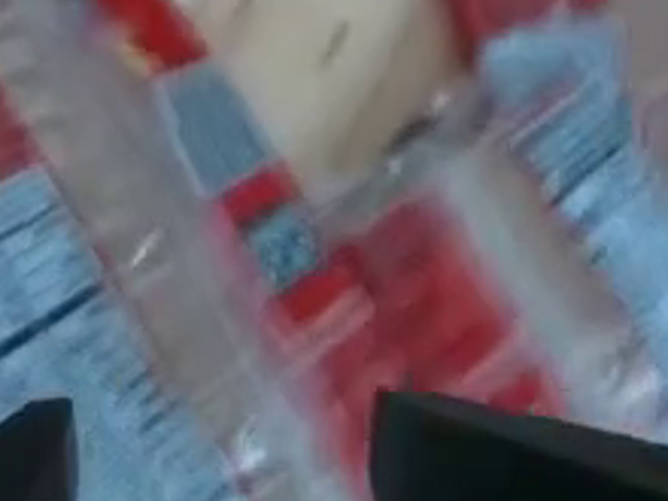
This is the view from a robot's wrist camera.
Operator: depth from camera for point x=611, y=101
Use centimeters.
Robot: Somewhere near 29.8cm.
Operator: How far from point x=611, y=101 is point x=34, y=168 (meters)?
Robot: I get 0.177m.
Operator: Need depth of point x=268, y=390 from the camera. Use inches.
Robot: Point x=268, y=390 sits about 8.2in away.
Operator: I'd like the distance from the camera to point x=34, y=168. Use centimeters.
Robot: Maybe 18.6cm.
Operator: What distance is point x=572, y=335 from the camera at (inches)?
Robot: Roughly 10.7in from the viewpoint.
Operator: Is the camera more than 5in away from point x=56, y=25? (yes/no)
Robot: Yes.
